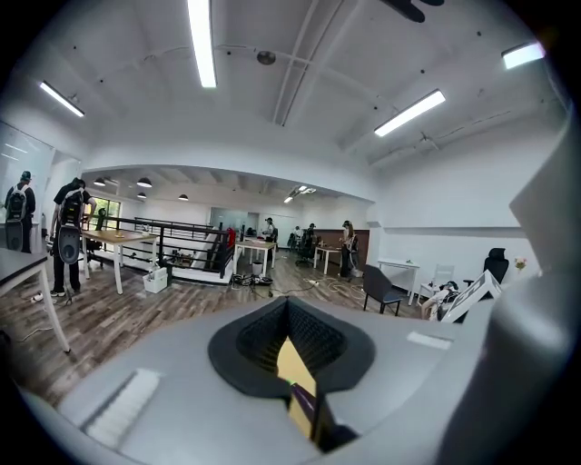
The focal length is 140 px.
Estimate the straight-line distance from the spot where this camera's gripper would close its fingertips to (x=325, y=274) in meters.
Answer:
4.285

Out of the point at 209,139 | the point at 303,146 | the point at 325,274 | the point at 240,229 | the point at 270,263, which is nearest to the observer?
the point at 209,139

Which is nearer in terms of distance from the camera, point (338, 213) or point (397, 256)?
point (397, 256)

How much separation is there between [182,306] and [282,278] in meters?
2.294

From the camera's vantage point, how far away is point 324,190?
3.203m

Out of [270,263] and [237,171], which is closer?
[237,171]

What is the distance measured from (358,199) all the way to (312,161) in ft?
5.339

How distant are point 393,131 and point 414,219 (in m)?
2.066

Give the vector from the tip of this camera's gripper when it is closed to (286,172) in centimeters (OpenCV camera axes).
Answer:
(-5.2, -132.8, 271.7)

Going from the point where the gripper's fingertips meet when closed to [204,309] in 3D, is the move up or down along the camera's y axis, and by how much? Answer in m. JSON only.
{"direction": "down", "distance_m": 0.992}

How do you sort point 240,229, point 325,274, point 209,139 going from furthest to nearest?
point 240,229 > point 325,274 > point 209,139

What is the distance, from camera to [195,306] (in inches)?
60.07

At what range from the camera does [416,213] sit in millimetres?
2517

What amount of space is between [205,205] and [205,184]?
35.04 inches

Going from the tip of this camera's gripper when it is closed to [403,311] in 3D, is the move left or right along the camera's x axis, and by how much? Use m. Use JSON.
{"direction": "right", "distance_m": 2.060}

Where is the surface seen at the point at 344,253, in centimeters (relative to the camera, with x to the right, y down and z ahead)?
(166.7, 68.3, 387.9)

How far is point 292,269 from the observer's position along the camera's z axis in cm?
436.1

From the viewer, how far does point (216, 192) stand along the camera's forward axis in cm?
523.9

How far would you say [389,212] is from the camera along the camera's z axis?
321.2 cm

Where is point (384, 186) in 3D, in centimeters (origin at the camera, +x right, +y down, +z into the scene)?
(275.7, -127.6, 337.3)

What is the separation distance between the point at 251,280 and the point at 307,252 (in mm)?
3191

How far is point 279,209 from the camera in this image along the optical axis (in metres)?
5.934

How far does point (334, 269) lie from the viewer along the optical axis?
4702 mm

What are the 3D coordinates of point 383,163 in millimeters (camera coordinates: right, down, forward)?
(2755, -1946, 3278)

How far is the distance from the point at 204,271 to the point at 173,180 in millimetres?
4846

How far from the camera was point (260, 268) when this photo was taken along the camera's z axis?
10.927 ft

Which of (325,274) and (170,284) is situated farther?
(325,274)
